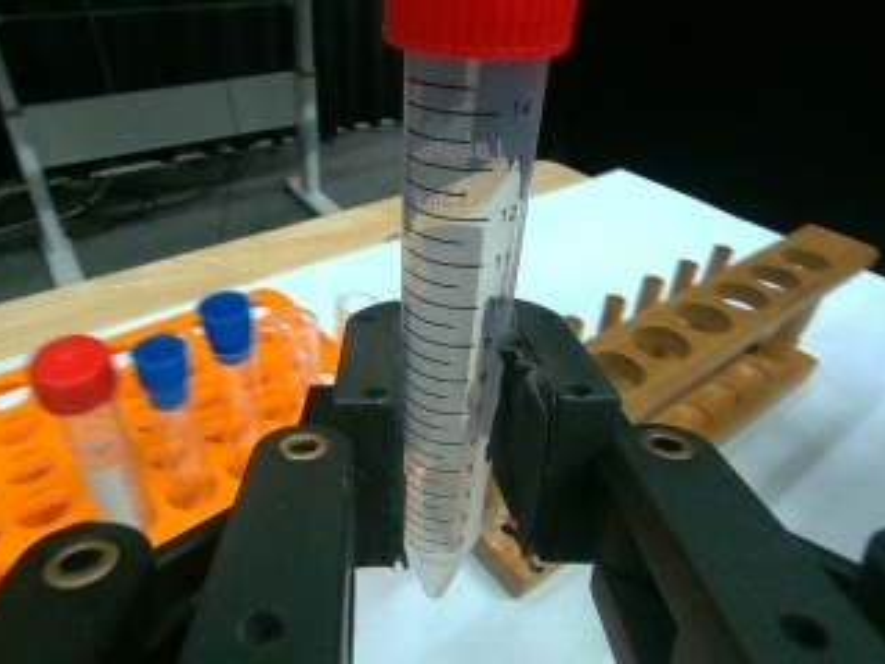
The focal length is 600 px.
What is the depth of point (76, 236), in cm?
170.3
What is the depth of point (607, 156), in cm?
127.4
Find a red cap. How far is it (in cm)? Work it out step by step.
Position in the image: (460, 29)
Edge pixels: (385, 30), (571, 30)
Apparent size = 571 − 385 = 186 px
Real size ≈ 2.0 cm
Depth = focal length × real size ÷ apparent size = 600 × 2.0 ÷ 186 = 6.5 cm
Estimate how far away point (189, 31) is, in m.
1.826
